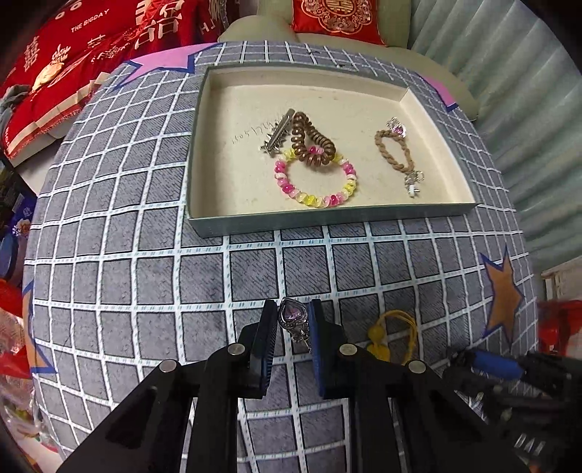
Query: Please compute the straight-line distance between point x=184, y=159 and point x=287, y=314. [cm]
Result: About 17 centimetres
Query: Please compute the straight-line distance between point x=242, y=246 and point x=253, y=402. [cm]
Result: About 12 centimetres
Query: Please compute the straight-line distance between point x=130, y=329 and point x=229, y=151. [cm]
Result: About 17 centimetres
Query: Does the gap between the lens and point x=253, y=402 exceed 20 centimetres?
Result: No
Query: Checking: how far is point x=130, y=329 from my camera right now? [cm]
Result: About 13 centimetres
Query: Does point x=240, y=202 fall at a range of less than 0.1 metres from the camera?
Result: No
